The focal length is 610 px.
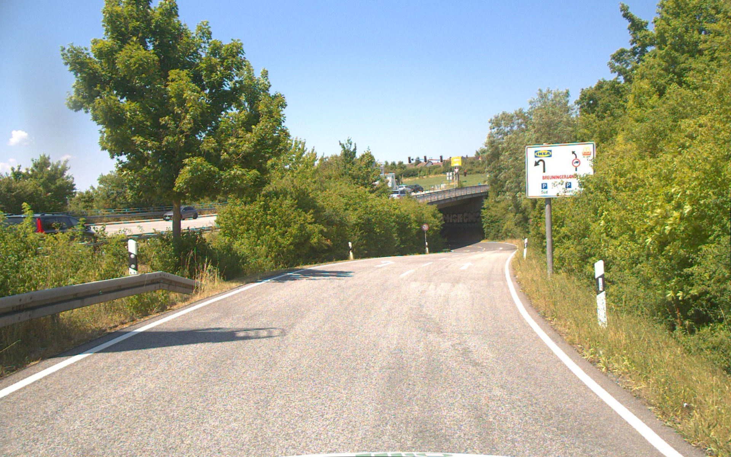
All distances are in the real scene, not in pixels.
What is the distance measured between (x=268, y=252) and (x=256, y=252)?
5.02 feet

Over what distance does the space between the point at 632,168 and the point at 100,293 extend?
9403 mm

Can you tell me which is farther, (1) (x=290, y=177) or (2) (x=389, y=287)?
(1) (x=290, y=177)

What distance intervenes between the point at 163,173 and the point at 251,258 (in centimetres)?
706

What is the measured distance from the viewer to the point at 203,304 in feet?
36.1

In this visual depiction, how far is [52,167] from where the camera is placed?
58568 millimetres

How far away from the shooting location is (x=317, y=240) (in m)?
26.2

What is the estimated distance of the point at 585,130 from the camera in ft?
86.6

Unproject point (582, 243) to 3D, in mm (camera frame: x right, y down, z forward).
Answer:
(5192, 429, 15132)

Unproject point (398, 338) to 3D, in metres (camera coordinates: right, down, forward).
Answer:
(0.36, 1.45, 8.24)

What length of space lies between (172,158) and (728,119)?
40.5 ft

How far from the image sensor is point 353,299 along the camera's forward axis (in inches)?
483

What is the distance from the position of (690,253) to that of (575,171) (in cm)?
1070

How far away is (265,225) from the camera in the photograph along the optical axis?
25254 millimetres

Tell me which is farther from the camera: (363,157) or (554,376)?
(363,157)

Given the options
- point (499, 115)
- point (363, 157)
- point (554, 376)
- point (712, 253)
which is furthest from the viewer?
point (499, 115)

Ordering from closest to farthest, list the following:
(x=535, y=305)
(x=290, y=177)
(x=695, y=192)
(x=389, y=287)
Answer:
(x=695, y=192), (x=535, y=305), (x=389, y=287), (x=290, y=177)

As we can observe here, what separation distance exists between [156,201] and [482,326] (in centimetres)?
1100

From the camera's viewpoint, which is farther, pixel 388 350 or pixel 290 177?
pixel 290 177

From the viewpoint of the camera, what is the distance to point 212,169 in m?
15.0

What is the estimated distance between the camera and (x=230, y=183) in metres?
15.1

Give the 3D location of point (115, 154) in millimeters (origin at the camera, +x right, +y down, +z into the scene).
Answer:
(-6782, -1772, 16262)

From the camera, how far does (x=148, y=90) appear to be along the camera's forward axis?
15920 millimetres
